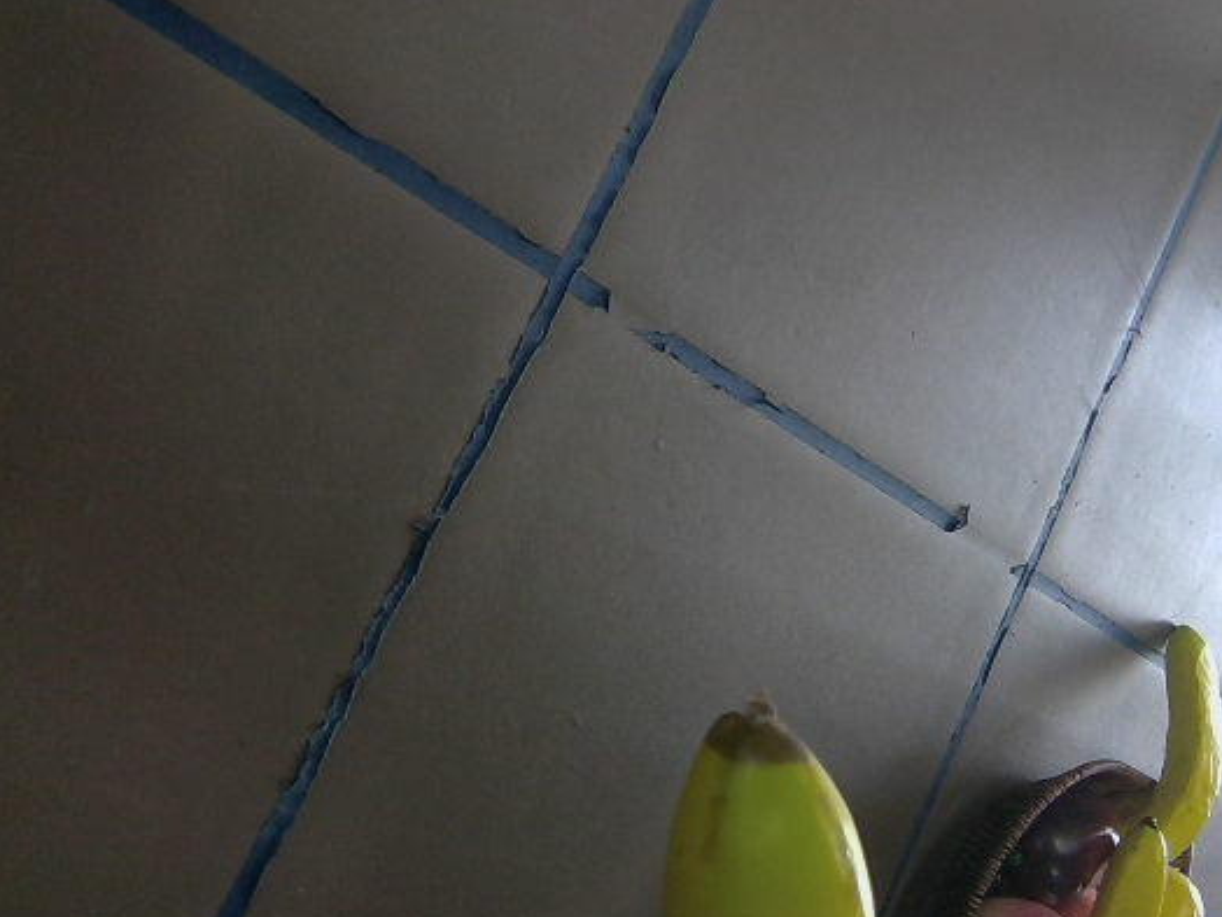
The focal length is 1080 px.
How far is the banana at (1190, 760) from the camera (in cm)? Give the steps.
Physical span ≈ 16.2 cm
Endpoints: (1181, 853), (1203, 637)
Span in pixels = √((1203 − 1181)² + (853 − 637)²) = 217 px
Distance from the camera = focal length × physical span / span in pixels = 1080 × 16.2 / 217 = 80.6 cm
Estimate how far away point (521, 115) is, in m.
0.40
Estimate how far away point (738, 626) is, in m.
0.53
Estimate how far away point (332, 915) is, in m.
0.41
